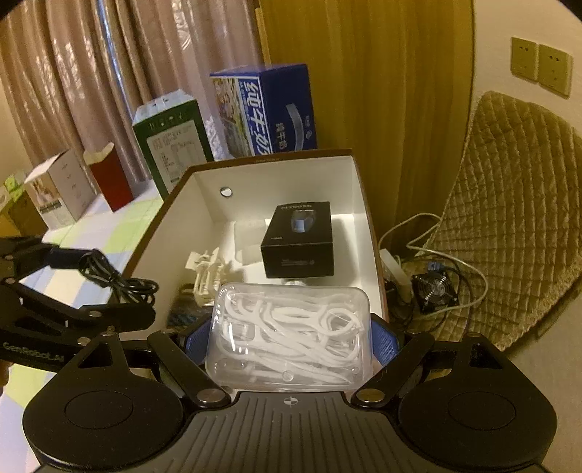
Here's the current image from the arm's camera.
the box located at x=276, y=171 z-depth (inches):
15
line length the spot at x=143, y=97 to the box located at x=276, y=171 (inches):
50
lens-to-spot at x=143, y=97 distance (inches):
44
more distant: the spot at x=149, y=46 or the spot at x=277, y=345:
spot at x=149, y=46
depth of the spot at x=294, y=112 (inches):
16
the spot at x=133, y=285 or the spot at x=74, y=329 farther away:
spot at x=133, y=285
line length the spot at x=294, y=112 to the spot at x=277, y=345 (inches):
15
measured depth of the spot at x=238, y=291 (inches):
5
